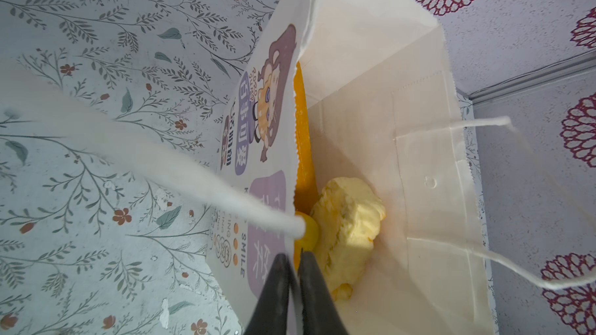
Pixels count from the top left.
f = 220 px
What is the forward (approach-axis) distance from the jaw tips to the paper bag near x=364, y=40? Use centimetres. About 13.1 cm.
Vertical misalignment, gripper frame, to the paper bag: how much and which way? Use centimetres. 7.5 cm up.
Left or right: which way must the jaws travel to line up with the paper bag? Right.
